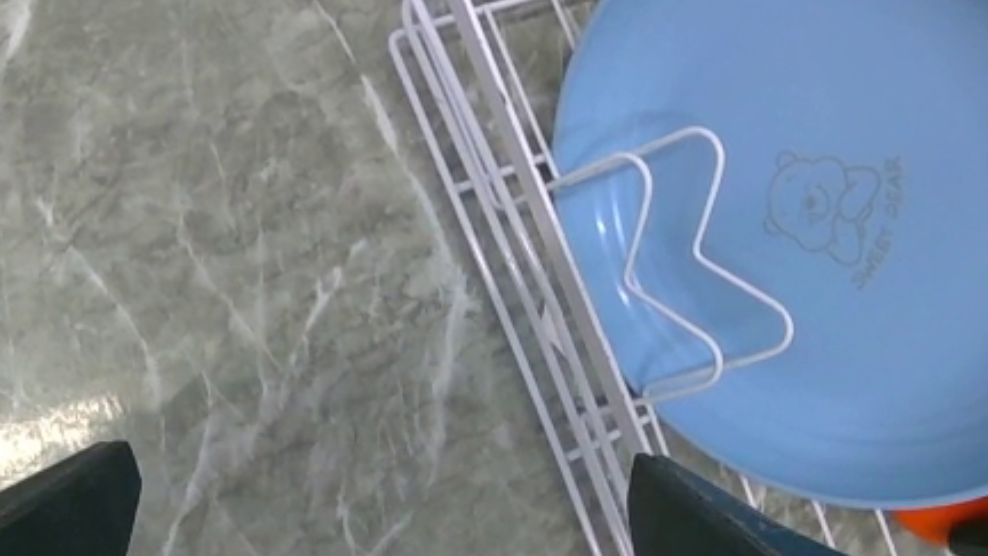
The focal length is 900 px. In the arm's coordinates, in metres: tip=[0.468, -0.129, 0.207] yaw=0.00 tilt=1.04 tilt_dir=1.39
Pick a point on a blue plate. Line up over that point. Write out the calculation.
Blue plate: at (877, 200)
Where the gripper would land: (250, 477)
Gap right in the image ≈ 0.179 m
Gap up in the image ≈ 0.088 m
Image right, in the arm's axes = (cos(yaw), sin(yaw)) = (cos(0.00), sin(0.00)) = (1.000, 0.000)
Image up, in the arm's axes = (-sin(yaw), cos(yaw)) = (0.000, 1.000)
Move = gap right × image right + gap up × image up = 0.179 × (1.000, 0.000) + 0.088 × (0.000, 1.000) = (0.179, 0.088) m
New position = tip + move = (0.468, -0.129) + (0.179, 0.088) = (0.647, -0.041) m
Distance to move = √(0.179² + 0.088²) = 0.199 m
Lined up before the move (within 0.02 m)? 0.199 ≥ 0.02, so no
